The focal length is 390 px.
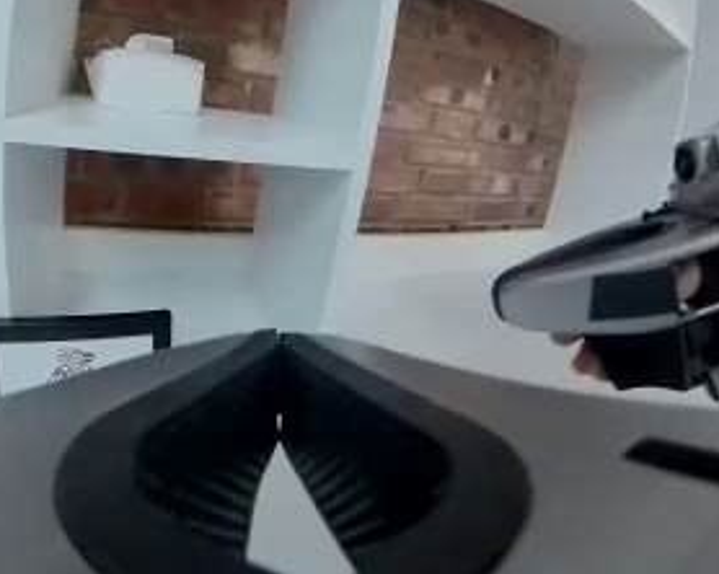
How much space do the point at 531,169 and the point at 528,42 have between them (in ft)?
1.018

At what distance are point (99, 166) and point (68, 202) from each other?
0.074 metres

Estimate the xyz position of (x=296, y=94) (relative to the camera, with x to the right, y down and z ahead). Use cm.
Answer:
(-6.5, -20.8, 38.9)

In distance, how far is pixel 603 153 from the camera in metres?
0.774

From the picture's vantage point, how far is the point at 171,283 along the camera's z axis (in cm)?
50.3

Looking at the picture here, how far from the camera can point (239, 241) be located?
0.541 metres

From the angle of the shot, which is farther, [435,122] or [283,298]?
[435,122]

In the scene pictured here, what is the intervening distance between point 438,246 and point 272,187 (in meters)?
0.386

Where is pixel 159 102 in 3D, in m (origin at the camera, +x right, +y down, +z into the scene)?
(-0.181, -0.160, 0.295)

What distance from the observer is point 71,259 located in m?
0.431

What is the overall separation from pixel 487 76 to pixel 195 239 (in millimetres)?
661

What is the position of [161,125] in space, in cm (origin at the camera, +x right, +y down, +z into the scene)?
(-14.7, -11.4, 24.9)

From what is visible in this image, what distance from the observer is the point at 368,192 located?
71.9 centimetres

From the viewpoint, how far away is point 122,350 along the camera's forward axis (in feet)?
0.941

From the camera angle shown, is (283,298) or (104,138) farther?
(283,298)

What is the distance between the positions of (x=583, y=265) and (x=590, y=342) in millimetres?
51

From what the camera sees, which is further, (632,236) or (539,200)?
(539,200)

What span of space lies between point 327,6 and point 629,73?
0.716m

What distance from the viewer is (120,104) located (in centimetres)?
27.6

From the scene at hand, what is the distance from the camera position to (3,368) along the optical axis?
0.232 metres

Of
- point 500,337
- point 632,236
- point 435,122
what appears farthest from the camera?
point 435,122

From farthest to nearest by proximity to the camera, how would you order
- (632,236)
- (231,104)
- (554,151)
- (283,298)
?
(554,151) > (231,104) > (283,298) > (632,236)

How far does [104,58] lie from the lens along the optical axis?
253mm
